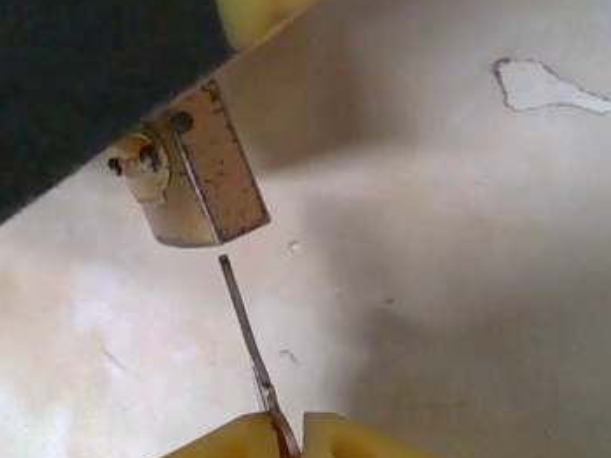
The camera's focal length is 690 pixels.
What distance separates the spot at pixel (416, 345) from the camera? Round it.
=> The spot at pixel (416, 345) sits about 4 in away.
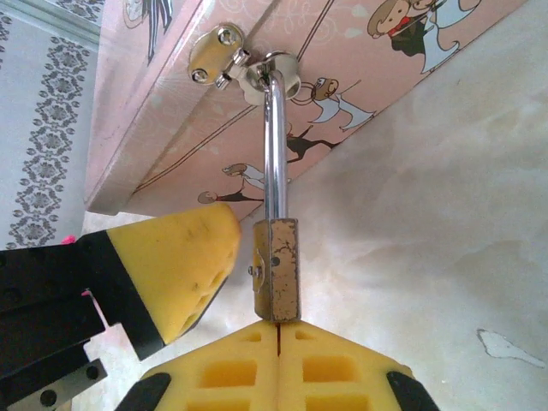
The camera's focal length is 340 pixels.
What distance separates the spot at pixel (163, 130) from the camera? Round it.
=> The spot at pixel (163, 130) sits about 5 in away.
